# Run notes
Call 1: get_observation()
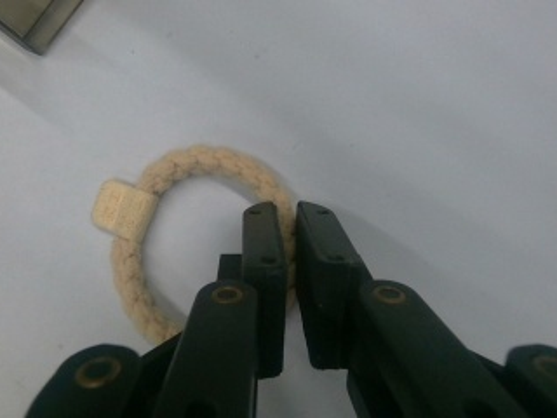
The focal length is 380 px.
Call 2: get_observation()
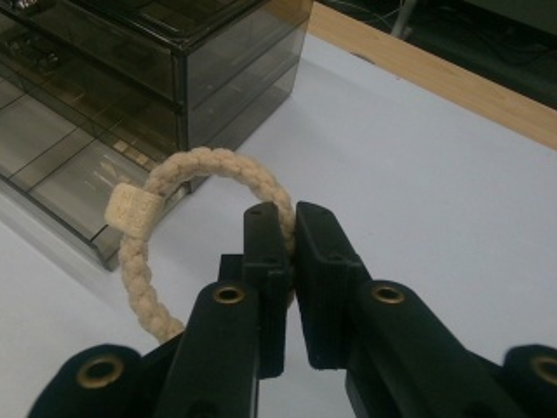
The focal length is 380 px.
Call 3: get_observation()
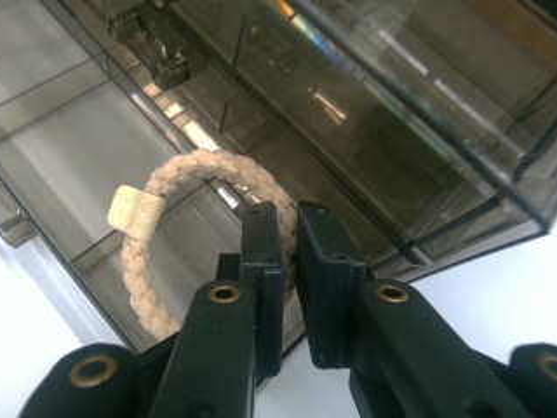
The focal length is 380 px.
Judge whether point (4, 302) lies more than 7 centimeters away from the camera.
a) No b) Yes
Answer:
b) Yes
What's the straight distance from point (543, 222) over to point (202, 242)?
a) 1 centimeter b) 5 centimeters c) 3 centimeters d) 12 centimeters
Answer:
d) 12 centimeters
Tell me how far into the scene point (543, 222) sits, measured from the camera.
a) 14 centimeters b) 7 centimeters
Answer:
b) 7 centimeters
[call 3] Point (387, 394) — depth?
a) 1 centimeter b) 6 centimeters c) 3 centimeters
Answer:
b) 6 centimeters
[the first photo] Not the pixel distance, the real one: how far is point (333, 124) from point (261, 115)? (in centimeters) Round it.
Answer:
2 centimeters
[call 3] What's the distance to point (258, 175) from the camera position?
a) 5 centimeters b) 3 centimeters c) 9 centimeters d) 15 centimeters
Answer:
c) 9 centimeters
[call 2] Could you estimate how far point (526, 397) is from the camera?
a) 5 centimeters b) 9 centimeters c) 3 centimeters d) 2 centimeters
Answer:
a) 5 centimeters
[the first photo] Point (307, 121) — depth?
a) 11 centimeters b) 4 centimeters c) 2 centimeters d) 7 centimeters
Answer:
a) 11 centimeters
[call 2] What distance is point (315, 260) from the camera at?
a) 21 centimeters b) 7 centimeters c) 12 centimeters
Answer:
b) 7 centimeters
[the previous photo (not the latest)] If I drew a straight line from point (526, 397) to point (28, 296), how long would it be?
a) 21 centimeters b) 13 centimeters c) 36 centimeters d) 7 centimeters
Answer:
a) 21 centimeters
